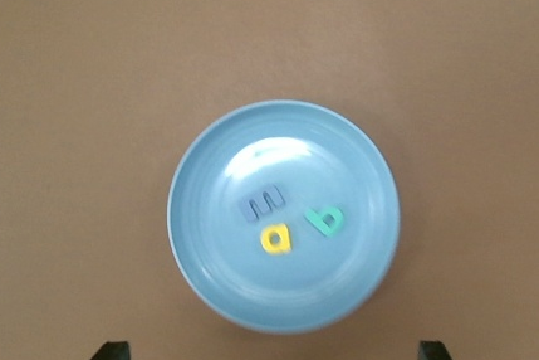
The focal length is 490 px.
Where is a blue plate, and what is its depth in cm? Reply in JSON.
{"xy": [284, 212], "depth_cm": 43.3}
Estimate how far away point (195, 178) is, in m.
0.425
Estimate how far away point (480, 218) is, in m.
0.444
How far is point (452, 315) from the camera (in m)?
0.442
